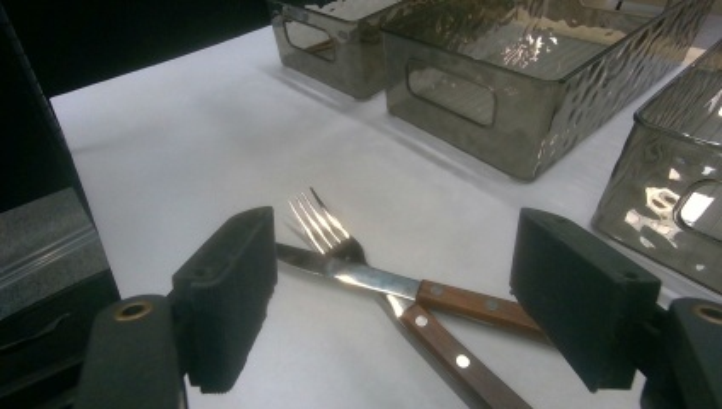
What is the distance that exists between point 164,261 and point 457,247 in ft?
0.620

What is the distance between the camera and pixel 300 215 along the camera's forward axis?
0.852 feet

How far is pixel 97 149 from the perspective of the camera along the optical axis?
35.3cm

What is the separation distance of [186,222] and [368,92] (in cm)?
20.4

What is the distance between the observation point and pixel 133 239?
0.260 meters

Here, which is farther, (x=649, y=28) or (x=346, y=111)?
(x=346, y=111)

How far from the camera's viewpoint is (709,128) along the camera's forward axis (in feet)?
0.934

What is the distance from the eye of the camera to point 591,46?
1.296 feet

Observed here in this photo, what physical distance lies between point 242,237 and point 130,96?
17.36 inches

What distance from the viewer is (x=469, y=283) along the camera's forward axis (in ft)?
0.680

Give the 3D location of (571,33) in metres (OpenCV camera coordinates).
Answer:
(0.239, -0.194, 0.417)

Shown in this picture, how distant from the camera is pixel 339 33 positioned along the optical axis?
1.077 ft

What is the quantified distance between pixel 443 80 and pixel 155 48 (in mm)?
1047

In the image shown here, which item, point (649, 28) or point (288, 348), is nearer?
point (288, 348)

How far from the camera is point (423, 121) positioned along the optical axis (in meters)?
0.308

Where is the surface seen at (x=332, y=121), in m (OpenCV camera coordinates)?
(-0.026, -0.077, 0.344)

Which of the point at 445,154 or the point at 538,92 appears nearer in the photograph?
the point at 538,92

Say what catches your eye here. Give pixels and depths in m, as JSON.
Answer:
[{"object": "fork", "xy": [320, 220], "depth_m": 0.254}]
